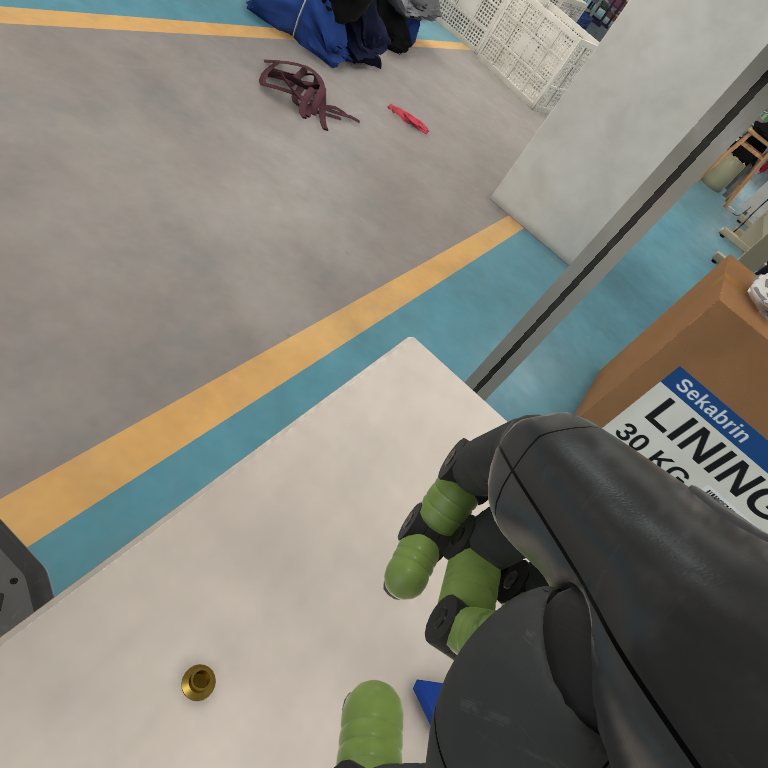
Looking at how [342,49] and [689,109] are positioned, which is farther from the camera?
[342,49]

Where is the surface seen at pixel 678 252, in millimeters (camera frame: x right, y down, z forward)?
(1999, -893, 3925)

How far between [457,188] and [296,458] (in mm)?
2655

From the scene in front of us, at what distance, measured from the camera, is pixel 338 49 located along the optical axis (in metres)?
3.08

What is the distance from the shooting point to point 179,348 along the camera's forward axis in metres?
1.39

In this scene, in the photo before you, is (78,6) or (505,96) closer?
(78,6)

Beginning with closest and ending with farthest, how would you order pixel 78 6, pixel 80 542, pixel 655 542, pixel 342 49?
pixel 655 542 < pixel 80 542 < pixel 78 6 < pixel 342 49

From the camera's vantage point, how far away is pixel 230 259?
1.68 m

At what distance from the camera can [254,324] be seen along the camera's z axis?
155.9cm

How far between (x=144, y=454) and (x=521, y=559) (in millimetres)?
1138

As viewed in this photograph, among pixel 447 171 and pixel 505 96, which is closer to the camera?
pixel 447 171

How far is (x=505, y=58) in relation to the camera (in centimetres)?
455.3

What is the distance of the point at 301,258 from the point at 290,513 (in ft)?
5.18

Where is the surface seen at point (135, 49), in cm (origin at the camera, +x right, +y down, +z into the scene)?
(-93.9, -126.4, 218.5)

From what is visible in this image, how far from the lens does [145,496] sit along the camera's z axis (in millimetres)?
1120

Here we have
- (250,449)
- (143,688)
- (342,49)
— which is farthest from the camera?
(342,49)

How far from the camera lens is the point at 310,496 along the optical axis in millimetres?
373

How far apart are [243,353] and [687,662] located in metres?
1.46

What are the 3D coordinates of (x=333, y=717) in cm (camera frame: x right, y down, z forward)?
(-2.6, 17.1, 29.6)

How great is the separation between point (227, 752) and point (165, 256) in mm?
1488

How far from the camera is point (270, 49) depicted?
280.0 centimetres

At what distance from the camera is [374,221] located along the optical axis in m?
2.22

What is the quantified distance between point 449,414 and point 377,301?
1438 mm
